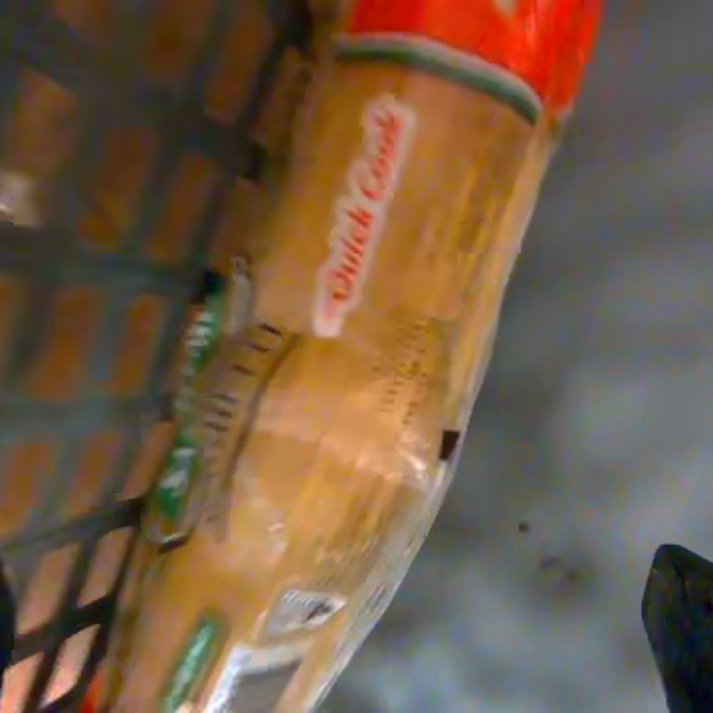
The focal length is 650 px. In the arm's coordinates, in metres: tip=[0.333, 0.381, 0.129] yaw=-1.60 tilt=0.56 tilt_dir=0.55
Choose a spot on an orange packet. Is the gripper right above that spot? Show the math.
Orange packet: at (371, 357)
Going straight down, the gripper lands at: (415, 498)
Gap right in the image ~ -0.010 m
Gap up in the image ~ 0.034 m
Image right, in the arm's axes = (cos(yaw), sin(yaw)) = (cos(-1.60), sin(-1.60)) = (-0.029, -1.000)
Image up, in the arm's axes = (-sin(yaw), cos(yaw)) = (1.000, -0.029)
Move = gap right * image right + gap up * image up = -0.010 * (-0.029, -1.000) + 0.034 * (1.000, -0.029) = (0.034, 0.009) m
Goal = tip + move = (0.333, 0.381) + (0.034, 0.009) = (0.367, 0.390) m
Length of the move = sqrt(0.034**2 + 0.009**2) = 0.035 m
Lined up (within 0.02 m)? 0.035 >= 0.02, so no
